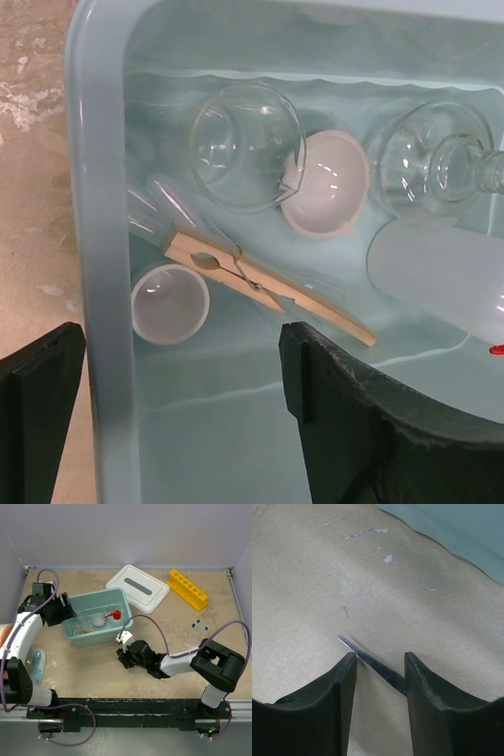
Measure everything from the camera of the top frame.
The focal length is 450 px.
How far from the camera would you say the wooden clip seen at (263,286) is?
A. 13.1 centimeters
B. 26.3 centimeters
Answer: B
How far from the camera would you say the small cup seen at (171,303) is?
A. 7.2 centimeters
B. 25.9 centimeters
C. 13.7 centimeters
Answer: B
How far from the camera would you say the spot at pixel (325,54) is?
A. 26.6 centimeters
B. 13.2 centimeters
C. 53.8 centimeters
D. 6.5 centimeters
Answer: A
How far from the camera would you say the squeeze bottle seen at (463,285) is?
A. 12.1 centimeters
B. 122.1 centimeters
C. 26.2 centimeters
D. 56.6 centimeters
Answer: C
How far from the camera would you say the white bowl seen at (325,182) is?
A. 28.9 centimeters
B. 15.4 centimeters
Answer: A
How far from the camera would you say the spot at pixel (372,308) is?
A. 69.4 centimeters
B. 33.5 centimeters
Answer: B
